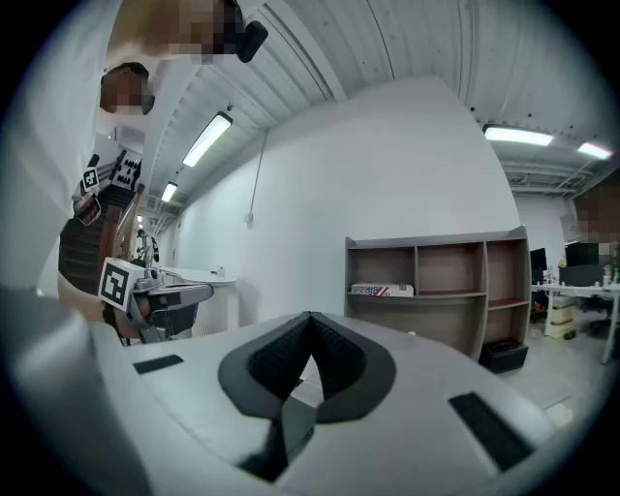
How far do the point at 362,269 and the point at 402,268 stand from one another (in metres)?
0.210

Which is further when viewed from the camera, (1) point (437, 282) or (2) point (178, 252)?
(2) point (178, 252)

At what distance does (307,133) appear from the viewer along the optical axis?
4.141 ft

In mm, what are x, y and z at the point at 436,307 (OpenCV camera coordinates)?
(611, 311, 550)

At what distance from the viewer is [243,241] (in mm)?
1437

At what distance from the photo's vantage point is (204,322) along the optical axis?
93.7cm

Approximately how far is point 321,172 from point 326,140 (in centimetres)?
34.7

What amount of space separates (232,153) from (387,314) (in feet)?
10.131

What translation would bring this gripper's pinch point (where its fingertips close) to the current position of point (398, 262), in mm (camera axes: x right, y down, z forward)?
(459, 40, 582)

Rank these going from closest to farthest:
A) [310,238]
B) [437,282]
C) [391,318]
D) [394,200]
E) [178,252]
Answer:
[437,282], [391,318], [394,200], [310,238], [178,252]

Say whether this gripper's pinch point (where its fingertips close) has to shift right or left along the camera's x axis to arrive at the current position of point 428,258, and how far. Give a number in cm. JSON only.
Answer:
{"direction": "right", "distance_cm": 59.1}

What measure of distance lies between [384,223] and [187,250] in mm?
3615

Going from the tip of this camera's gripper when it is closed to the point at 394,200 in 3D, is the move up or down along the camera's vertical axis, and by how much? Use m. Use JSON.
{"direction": "up", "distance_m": 0.307}

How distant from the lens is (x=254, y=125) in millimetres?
1655

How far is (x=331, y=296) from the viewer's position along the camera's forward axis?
0.858 metres

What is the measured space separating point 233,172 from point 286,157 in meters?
1.131

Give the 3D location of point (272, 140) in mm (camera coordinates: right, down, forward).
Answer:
(-479, -1285, 1571)

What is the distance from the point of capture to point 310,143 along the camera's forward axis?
47.47 inches

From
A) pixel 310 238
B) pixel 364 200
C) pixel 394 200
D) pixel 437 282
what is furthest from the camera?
pixel 310 238

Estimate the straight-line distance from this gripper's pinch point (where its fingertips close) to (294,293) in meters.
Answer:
0.947

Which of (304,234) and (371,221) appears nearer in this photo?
(371,221)

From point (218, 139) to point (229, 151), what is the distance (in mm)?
295

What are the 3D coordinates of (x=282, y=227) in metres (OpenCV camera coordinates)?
(-0.235, -0.138, 1.175)

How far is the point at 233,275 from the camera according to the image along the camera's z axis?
1.435 metres

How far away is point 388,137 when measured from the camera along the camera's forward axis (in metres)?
0.826

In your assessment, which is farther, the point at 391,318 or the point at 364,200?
the point at 364,200

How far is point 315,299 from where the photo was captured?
91.2cm
